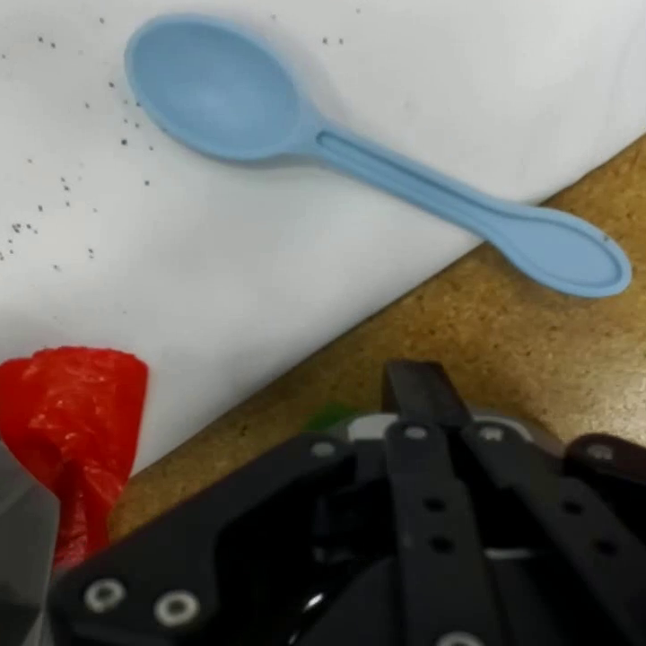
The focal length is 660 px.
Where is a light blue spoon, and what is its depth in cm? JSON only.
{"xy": [221, 94], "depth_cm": 17.2}
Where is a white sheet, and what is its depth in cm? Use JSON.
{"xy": [229, 260], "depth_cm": 19.1}
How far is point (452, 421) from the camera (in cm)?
13.5
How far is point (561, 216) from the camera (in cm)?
17.5
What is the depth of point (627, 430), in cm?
21.1
